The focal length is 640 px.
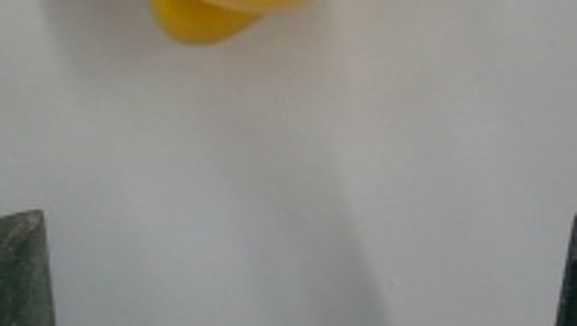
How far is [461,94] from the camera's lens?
0.577 feet

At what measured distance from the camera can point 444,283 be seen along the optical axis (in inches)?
6.41

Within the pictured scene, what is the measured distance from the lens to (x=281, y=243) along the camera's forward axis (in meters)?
0.162

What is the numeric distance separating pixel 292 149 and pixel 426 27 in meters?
0.051

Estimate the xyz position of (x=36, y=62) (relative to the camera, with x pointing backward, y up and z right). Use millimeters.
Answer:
(-170, 27, -68)

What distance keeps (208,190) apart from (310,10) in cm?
5.8

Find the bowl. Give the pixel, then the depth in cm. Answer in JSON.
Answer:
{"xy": [202, 21], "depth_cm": 16.4}

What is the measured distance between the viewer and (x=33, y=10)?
173 mm

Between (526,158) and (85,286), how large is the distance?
12.0 cm

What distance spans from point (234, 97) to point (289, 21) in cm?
2.7

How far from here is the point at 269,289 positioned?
159 mm

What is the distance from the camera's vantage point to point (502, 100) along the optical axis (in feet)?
0.578

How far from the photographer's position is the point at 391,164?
0.556ft

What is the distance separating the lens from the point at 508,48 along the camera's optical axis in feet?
0.591

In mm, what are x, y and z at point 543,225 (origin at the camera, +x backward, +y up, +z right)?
(-169, -17, 67)
